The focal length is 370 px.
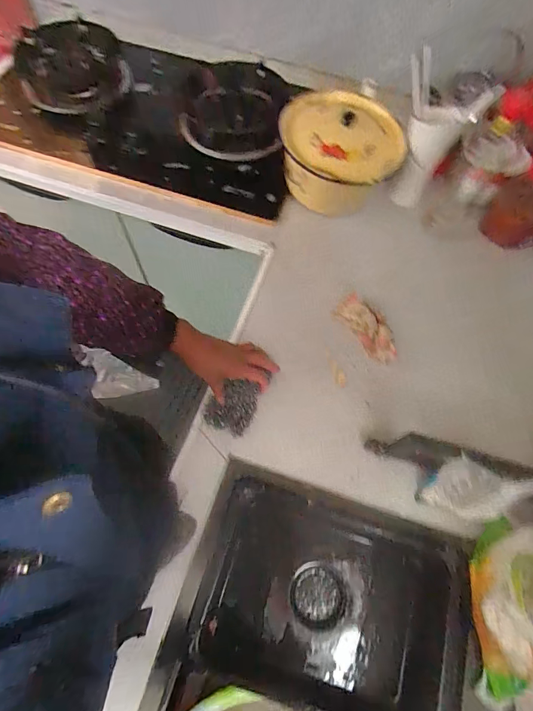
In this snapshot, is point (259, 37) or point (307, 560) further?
point (259, 37)

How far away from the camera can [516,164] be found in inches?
25.38

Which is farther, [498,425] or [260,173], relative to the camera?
[260,173]

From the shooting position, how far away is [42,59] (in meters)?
0.822

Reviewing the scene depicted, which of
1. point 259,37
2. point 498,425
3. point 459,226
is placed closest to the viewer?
point 498,425

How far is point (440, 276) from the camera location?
2.320ft

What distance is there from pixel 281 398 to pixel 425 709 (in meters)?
0.528

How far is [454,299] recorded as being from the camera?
27.24 inches

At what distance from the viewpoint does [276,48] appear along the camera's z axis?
3.018 feet

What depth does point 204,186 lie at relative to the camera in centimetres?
77.5

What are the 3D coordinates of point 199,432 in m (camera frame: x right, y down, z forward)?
(-0.103, 0.122, 0.560)

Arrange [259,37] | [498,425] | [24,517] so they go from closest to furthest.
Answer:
[24,517], [498,425], [259,37]

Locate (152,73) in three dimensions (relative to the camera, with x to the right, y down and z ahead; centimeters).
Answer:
(-25.7, -62.9, 86.7)

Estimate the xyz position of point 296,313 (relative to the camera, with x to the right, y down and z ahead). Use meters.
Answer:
(0.050, -0.066, 0.626)

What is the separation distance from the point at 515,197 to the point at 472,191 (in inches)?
2.90

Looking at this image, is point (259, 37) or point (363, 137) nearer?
point (363, 137)

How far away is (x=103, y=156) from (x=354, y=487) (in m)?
0.841

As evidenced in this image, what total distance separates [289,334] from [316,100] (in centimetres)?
42.5

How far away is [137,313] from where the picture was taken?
0.410 metres

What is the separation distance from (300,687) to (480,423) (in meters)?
0.499

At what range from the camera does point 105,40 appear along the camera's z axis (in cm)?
83.4

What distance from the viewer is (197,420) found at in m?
0.562

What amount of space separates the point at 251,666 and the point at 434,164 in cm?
87.8
